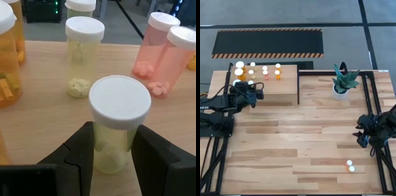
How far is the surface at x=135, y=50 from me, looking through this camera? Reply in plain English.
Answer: The surface at x=135, y=50 sits about 21.5 cm away.
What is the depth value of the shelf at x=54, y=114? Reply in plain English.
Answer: The depth is 13.9 cm.
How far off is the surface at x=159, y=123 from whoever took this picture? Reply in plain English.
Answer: About 14.7 cm.
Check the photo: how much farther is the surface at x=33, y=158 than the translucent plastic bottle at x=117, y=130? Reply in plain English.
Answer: by 3.8 cm
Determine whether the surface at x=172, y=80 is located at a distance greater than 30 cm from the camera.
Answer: No
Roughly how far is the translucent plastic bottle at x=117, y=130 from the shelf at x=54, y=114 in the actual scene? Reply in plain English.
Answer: The distance is about 7.5 cm.
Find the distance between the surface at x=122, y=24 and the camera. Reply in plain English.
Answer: Looks like 238.5 cm.
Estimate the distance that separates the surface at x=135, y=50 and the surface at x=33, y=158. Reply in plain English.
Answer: Somewhere around 16.5 cm.
